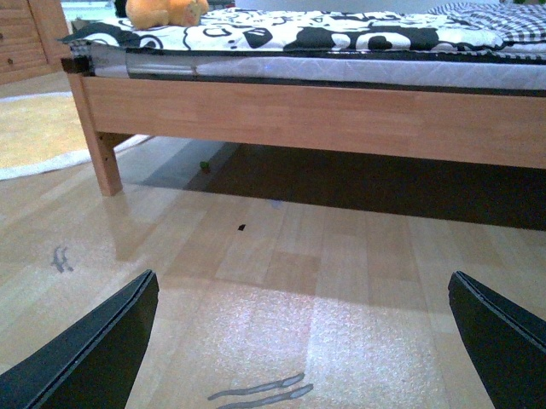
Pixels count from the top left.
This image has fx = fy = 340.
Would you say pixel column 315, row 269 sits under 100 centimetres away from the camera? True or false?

True

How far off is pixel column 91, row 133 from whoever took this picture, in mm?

1064 millimetres

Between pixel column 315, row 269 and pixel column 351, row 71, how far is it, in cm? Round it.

51 centimetres

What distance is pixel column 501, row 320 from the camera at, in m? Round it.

0.08 metres

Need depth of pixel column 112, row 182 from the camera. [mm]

1163 millimetres

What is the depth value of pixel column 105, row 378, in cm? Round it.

8 centimetres

